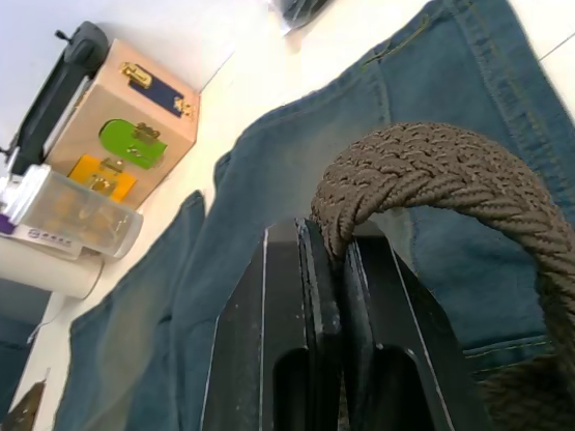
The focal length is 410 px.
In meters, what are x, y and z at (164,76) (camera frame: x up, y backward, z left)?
(0.196, -0.571, 0.173)

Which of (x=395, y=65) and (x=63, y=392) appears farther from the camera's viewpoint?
(x=63, y=392)

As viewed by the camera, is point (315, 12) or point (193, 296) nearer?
point (193, 296)

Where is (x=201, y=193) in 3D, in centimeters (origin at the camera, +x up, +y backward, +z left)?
(2.4, -42.9, 9.1)

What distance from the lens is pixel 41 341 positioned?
0.754 meters

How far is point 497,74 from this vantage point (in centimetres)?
18.3

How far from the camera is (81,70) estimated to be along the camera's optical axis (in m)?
0.478

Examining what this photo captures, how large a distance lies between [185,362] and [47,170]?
334 millimetres

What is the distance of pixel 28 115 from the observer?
547 millimetres

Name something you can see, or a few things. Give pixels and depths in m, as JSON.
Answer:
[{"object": "braided belt", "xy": [436, 171], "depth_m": 0.071}]

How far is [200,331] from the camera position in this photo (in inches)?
11.15

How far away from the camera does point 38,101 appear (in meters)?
0.535

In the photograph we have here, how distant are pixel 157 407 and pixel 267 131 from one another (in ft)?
0.778

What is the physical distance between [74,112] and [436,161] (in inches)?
20.38

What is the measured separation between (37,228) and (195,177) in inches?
8.00

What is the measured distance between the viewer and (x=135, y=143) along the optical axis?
20.19 inches

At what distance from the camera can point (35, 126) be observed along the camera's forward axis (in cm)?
49.9

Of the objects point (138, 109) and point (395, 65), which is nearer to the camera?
point (395, 65)
